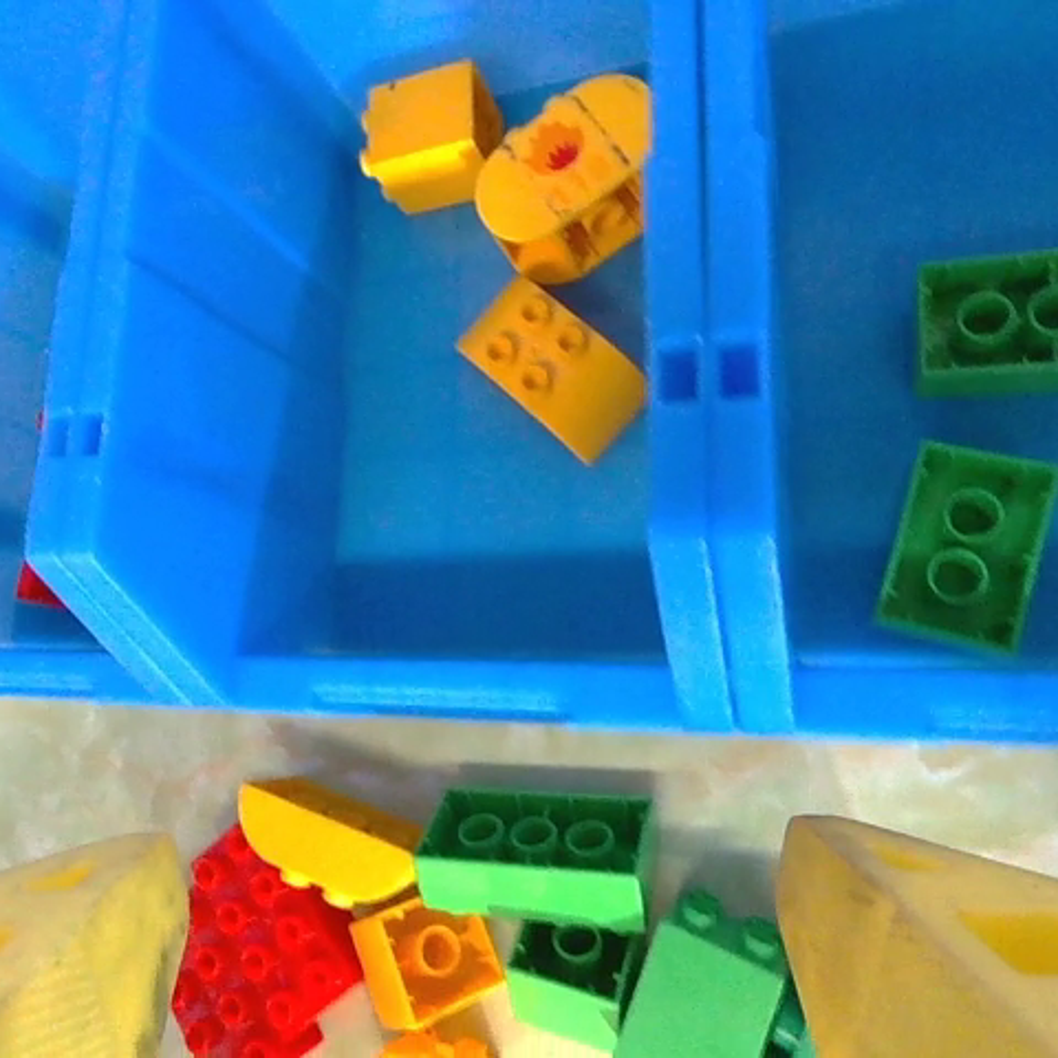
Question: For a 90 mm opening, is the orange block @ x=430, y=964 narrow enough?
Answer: Yes

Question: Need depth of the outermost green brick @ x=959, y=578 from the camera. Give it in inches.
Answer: 8.4 in from the camera.

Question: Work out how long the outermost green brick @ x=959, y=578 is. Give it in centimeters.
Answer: 4.8 cm end to end.

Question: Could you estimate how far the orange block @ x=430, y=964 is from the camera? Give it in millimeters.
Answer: Depth: 249 mm.

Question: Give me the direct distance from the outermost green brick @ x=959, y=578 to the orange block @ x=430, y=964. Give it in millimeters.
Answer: About 180 mm, straight-line.

